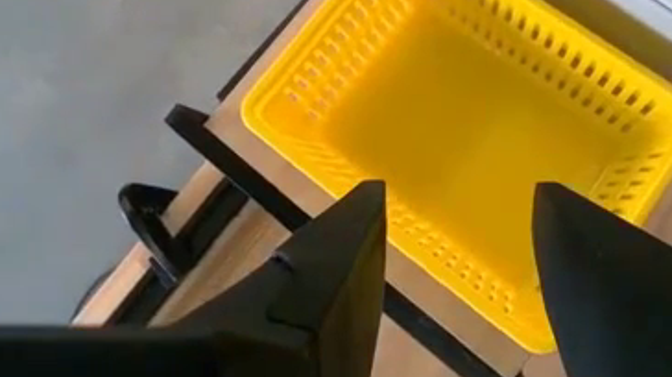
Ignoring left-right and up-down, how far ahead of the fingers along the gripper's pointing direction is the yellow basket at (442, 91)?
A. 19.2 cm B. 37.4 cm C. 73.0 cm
A
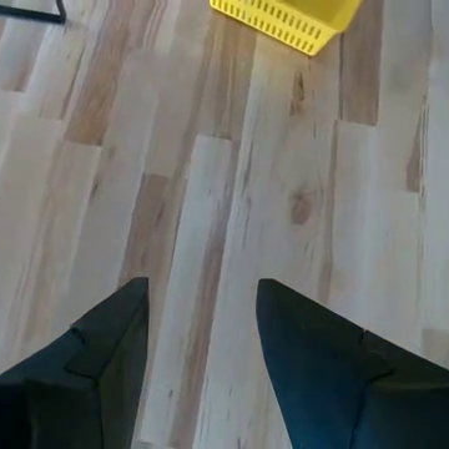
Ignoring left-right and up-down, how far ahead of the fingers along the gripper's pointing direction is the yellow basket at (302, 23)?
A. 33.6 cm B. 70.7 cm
A
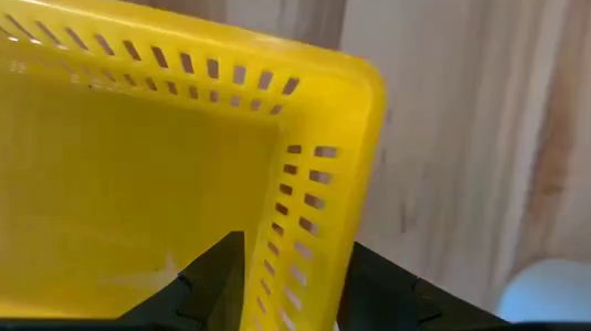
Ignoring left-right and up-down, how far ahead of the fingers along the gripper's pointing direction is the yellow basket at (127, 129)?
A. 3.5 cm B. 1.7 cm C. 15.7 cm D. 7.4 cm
A
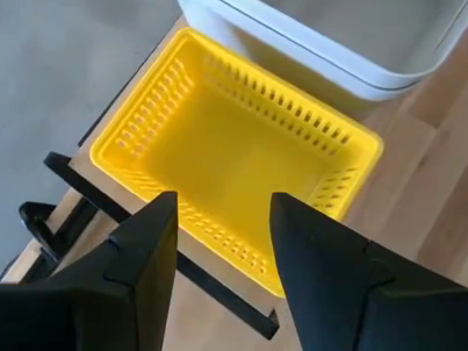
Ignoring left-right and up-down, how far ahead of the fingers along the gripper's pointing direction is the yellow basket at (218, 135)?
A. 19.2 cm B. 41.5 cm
A
